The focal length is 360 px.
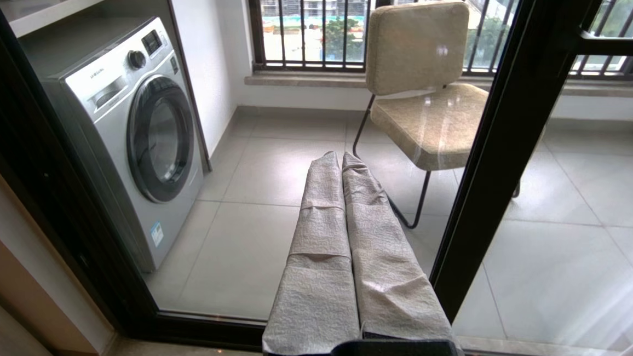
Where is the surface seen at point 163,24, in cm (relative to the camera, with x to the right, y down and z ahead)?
(-60.2, -60.5, 140.9)

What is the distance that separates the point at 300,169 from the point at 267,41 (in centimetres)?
82.4

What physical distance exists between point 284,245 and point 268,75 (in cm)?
110.6

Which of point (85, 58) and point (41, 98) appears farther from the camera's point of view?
point (85, 58)

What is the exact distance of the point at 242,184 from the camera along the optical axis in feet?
5.884

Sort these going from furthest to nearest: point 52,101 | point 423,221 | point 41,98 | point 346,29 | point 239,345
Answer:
point 346,29 → point 423,221 → point 239,345 → point 52,101 → point 41,98

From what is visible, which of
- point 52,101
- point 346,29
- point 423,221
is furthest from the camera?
point 346,29

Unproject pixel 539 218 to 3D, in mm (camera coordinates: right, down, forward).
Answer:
(1000, 182, 1607)

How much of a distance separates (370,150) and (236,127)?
81.6 centimetres

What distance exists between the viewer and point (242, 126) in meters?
2.164

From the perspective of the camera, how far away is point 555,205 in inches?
65.39

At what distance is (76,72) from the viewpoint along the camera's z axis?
95.1cm

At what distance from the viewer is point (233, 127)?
2156 millimetres

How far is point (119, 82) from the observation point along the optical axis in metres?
1.090

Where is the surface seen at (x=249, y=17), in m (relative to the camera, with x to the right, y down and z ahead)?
(-0.377, -0.902, 2.024)

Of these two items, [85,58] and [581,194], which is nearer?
[85,58]

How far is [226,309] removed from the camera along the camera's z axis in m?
1.293

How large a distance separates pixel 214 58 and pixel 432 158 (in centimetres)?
124.1

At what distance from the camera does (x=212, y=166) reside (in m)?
1.894

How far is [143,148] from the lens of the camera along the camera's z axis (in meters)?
1.186

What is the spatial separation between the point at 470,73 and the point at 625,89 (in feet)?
2.708

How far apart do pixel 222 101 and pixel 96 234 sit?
1.234 m

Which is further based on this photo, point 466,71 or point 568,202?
point 466,71
